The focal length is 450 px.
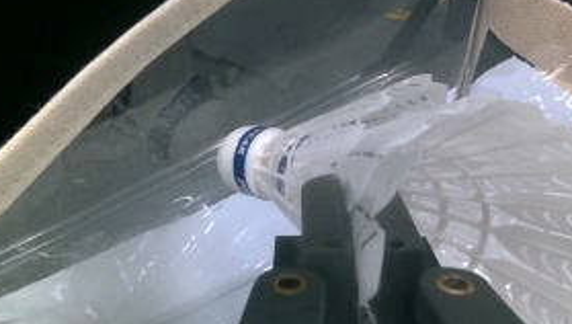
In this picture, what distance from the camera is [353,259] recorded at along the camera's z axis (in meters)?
0.078

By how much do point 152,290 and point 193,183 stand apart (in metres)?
0.091

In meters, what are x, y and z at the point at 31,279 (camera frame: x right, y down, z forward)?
(-0.183, 0.085, 0.323)

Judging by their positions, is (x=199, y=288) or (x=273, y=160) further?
(x=199, y=288)

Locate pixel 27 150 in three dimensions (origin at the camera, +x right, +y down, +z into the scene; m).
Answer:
(-0.046, -0.002, 0.082)

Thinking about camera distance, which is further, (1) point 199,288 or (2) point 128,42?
(1) point 199,288

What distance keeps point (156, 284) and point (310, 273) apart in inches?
9.90

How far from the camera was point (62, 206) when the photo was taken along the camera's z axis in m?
0.362

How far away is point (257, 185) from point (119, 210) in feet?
0.700

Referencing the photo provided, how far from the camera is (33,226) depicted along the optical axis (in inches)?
13.97

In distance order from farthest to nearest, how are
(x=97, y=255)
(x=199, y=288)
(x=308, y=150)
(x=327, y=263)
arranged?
(x=97, y=255)
(x=199, y=288)
(x=308, y=150)
(x=327, y=263)

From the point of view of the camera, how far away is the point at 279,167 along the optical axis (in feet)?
0.534

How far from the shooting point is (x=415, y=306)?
0.070 m

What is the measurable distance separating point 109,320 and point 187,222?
0.272ft

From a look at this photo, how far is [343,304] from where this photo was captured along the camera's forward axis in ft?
0.255

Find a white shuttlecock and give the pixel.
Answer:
[443, 185]

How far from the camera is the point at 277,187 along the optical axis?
16.3cm

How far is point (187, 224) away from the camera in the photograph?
328 millimetres
